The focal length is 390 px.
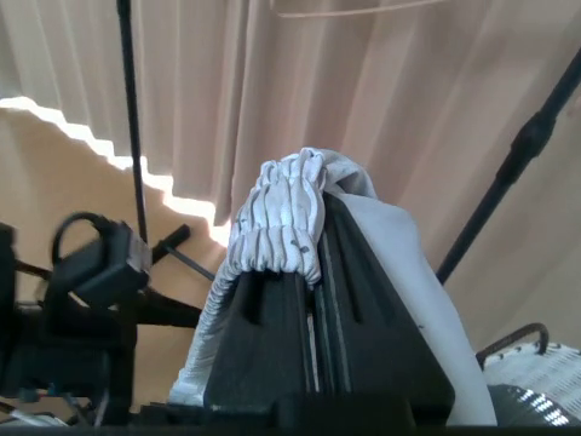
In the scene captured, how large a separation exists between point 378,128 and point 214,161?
494 millimetres

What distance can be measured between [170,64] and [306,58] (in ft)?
1.251

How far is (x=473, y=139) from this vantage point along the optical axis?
804 mm

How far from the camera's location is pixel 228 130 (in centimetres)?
104.0

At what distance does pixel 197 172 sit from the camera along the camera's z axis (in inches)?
46.10

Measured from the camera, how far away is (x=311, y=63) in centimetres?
84.3

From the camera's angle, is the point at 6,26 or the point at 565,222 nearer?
the point at 565,222

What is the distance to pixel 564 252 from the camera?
2.823 ft

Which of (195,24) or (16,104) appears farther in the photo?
(16,104)

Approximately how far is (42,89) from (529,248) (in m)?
1.494

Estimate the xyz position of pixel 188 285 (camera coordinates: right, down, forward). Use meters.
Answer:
(-0.292, 0.190, 1.099)

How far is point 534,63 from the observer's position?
0.691m

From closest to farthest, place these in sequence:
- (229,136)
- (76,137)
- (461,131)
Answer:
(461,131), (229,136), (76,137)

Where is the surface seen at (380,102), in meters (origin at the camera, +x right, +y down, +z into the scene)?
(0.190, -0.246, 0.843)

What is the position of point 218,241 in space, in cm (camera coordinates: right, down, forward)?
(-23.2, 7.5, 124.4)

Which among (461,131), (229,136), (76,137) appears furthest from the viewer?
(76,137)

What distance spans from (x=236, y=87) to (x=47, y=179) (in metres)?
0.798

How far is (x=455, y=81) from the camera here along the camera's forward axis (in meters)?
0.757

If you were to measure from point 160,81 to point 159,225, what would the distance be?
44.7 centimetres

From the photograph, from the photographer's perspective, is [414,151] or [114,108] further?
[114,108]

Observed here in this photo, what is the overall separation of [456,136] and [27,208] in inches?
49.03

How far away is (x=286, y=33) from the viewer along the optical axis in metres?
0.841

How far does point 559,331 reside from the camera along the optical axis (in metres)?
0.971
